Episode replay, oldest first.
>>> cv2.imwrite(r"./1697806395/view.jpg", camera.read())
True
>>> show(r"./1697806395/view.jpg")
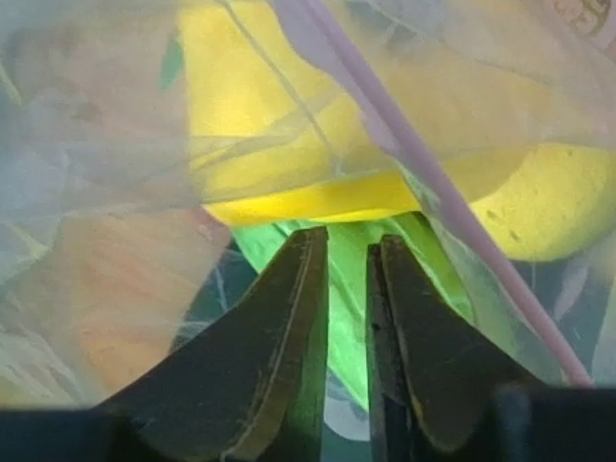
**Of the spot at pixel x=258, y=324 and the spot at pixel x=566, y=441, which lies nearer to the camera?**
spot at pixel x=566, y=441

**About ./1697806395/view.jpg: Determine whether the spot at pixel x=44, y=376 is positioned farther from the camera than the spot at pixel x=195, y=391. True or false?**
True.

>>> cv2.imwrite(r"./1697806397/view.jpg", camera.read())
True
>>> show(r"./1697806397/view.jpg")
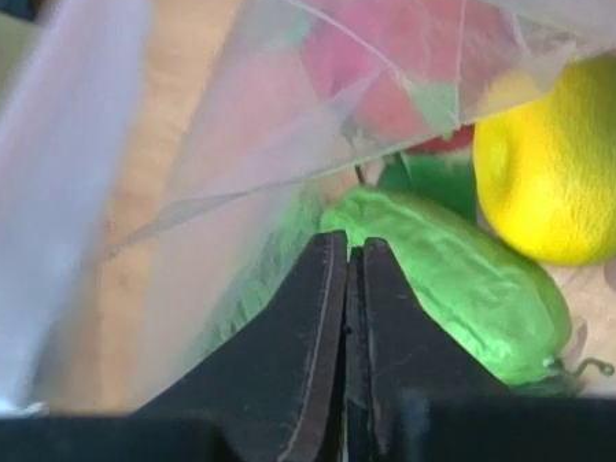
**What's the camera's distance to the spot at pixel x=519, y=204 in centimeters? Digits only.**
28.5

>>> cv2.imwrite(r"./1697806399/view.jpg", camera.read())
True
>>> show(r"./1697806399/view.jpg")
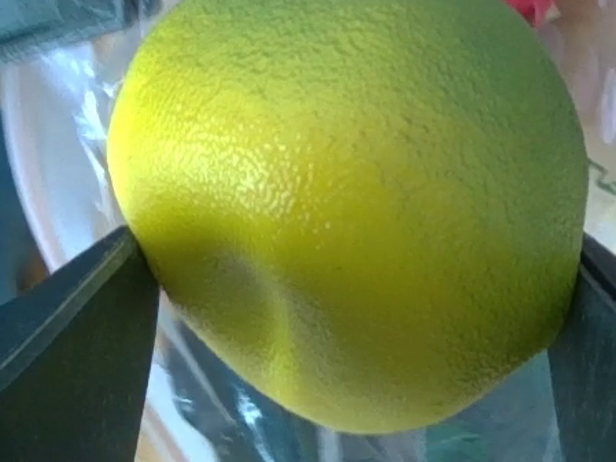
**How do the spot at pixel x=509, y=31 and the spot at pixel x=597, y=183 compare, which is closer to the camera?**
spot at pixel x=509, y=31

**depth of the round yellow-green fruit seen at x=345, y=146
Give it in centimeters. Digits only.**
11.1

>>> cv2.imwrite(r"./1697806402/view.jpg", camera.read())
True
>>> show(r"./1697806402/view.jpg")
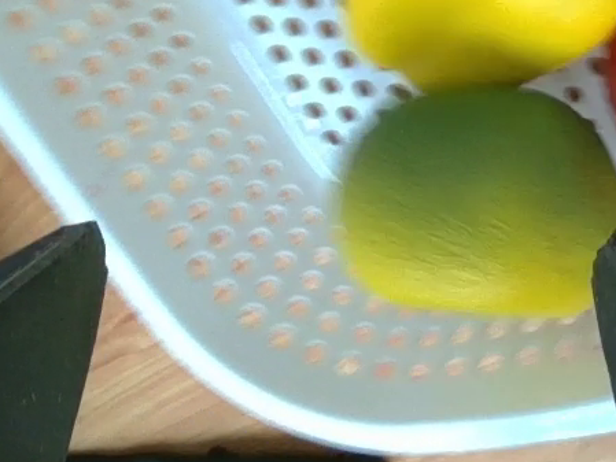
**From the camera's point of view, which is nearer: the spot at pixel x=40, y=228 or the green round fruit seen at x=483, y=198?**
green round fruit seen at x=483, y=198

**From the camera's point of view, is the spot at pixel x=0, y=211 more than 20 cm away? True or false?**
True.

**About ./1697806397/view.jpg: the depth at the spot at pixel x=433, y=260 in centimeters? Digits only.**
30.6

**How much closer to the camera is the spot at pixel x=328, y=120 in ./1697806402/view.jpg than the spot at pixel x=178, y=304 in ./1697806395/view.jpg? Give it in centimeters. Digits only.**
5.5

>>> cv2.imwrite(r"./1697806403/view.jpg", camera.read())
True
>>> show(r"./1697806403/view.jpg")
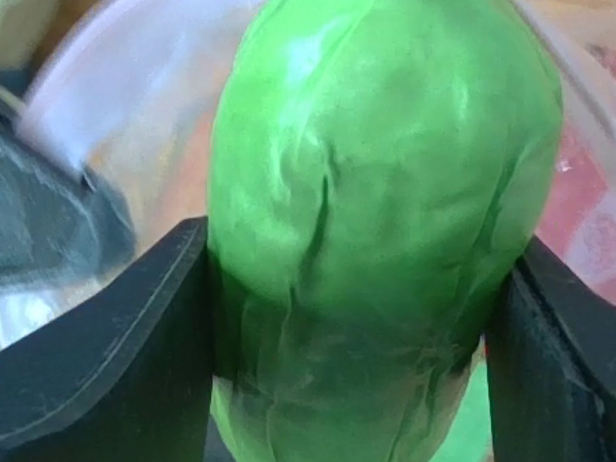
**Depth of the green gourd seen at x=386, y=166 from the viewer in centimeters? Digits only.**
10.3

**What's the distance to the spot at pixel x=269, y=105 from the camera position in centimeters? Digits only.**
10.7

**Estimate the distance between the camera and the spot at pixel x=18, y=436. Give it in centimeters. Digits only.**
6.7

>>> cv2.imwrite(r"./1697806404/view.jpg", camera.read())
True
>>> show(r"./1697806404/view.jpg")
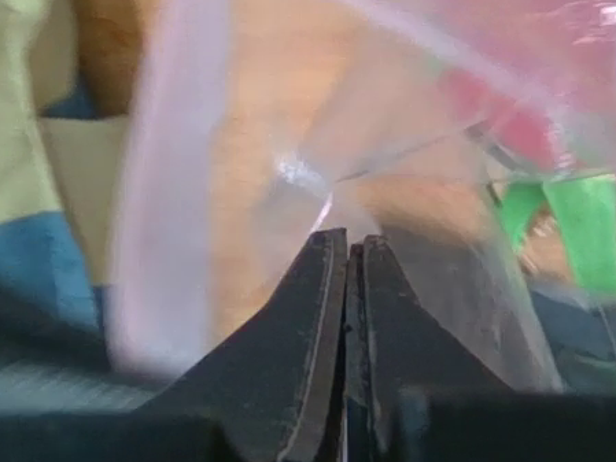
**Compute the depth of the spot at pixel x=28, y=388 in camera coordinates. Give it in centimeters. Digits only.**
15.0

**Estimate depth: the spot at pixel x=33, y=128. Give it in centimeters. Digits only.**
50.7

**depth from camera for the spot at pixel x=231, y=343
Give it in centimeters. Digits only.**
9.7

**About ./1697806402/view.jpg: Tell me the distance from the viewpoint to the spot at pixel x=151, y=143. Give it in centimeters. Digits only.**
28.2

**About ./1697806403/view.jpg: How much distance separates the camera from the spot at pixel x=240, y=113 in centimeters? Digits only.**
11.2

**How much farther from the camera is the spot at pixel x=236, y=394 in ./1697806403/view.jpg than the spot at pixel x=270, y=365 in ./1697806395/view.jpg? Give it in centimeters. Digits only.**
4.8

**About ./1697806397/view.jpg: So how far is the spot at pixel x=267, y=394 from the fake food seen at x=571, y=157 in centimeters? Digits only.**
21.6

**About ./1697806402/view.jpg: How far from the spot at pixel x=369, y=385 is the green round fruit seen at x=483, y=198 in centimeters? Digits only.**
8.5

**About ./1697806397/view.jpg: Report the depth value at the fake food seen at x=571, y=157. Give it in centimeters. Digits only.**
27.6

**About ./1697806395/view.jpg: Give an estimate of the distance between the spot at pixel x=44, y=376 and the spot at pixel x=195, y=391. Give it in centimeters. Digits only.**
31.5

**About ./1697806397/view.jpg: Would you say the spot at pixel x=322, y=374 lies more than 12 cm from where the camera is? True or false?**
False.

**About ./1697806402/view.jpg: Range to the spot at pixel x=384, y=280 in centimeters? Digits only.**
22.6

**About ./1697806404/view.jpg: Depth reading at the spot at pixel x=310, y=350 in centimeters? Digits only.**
9.4

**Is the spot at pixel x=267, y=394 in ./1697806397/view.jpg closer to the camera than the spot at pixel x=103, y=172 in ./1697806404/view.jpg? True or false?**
True.

